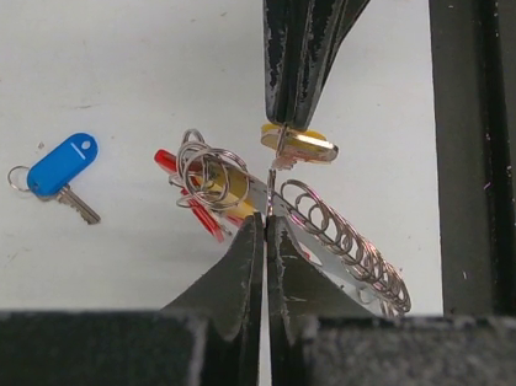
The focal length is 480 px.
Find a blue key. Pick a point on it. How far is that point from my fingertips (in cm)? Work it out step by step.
Where the fingertips would meet: pixel (265, 221), depth ~ 14.9 cm
Blue key: pixel (72, 157), depth ~ 29.7 cm
Ahead = object depth - fingertip depth = 29.7 - 14.9 = 14.8 cm
Right of the fingertips ~ -12.2 cm
Down from the fingertips ~ -2.2 cm
Straight-line distance = sqrt(ahead**2 + right**2 + down**2) = sqrt(14.8**2 + (-12.2)**2 + (-2.2)**2) = 19.3 cm
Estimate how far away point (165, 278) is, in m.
0.283
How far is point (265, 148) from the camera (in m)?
0.298
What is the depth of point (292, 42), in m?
0.119
